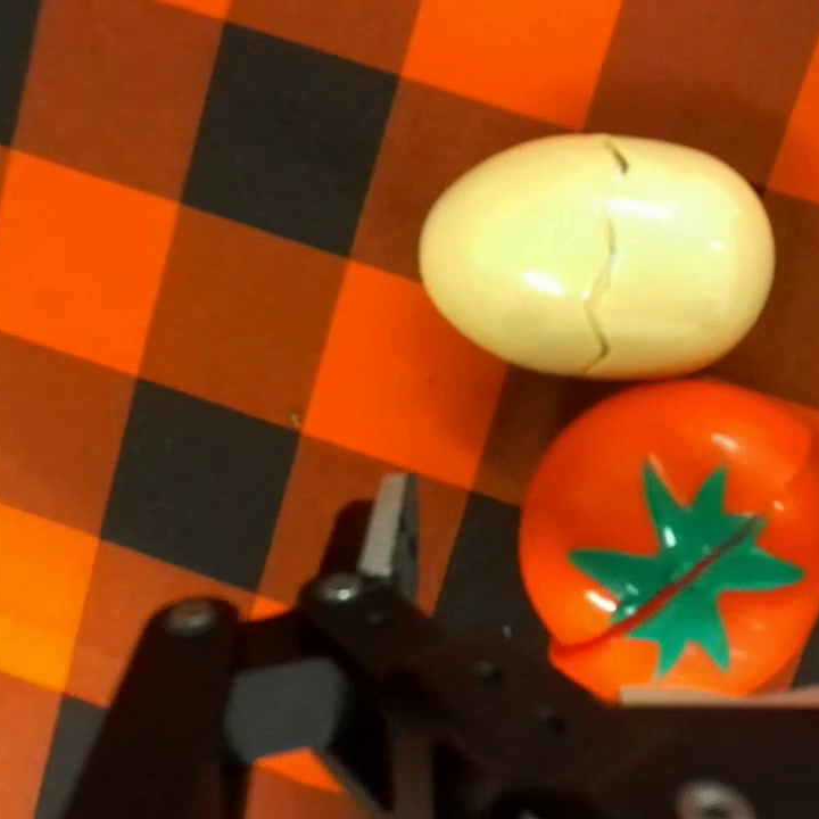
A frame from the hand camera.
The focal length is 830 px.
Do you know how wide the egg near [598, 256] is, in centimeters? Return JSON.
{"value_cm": 4.2}

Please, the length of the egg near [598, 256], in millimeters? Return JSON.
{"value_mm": 63}

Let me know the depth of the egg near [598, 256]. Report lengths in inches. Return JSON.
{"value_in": 5.5}

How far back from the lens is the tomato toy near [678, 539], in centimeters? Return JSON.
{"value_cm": 14.4}

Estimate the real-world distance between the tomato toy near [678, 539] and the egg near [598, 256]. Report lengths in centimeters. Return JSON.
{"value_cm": 5.0}

